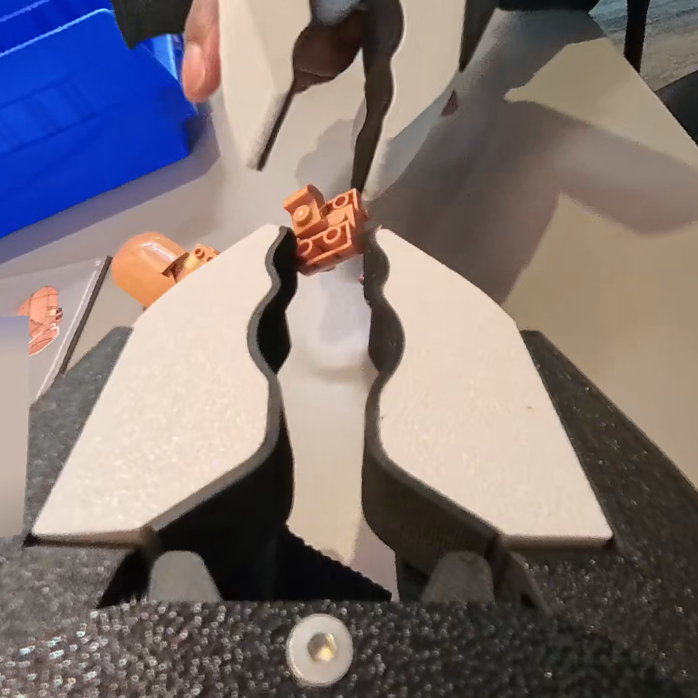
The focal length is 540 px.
<question>How far into the scene is the grey table located at (x=660, y=266), counting from the camera?
1. 20.5 centimetres 2. 41.2 centimetres</question>
<answer>1. 20.5 centimetres</answer>
<question>How far into the scene is the spot at (x=59, y=52), counting from the camera?
1. 55.6 centimetres 2. 26.5 centimetres 3. 38.4 centimetres 4. 80.6 centimetres</question>
<answer>2. 26.5 centimetres</answer>
<question>How far into the scene is the spot at (x=605, y=383), counting from the camera?
1. 18.6 centimetres 2. 30.2 centimetres</question>
<answer>1. 18.6 centimetres</answer>
<question>How far into the scene is the spot at (x=441, y=287), counting from the camera?
1. 5.0 centimetres 2. 10.4 centimetres</question>
<answer>2. 10.4 centimetres</answer>
<question>How far into the scene is the spot at (x=25, y=100), counting from the camera?
1. 28.0 centimetres 2. 12.8 centimetres</question>
<answer>1. 28.0 centimetres</answer>
<question>How far into the scene is the spot at (x=244, y=283), counting from the camera?
1. 3.2 centimetres 2. 18.5 centimetres 3. 5.8 centimetres 4. 10.3 centimetres</question>
<answer>4. 10.3 centimetres</answer>
<question>Depth-wise, which is further back, the spot at (x=49, y=56) or the spot at (x=362, y=241)?
1. the spot at (x=362, y=241) 2. the spot at (x=49, y=56)</question>
<answer>2. the spot at (x=49, y=56)</answer>
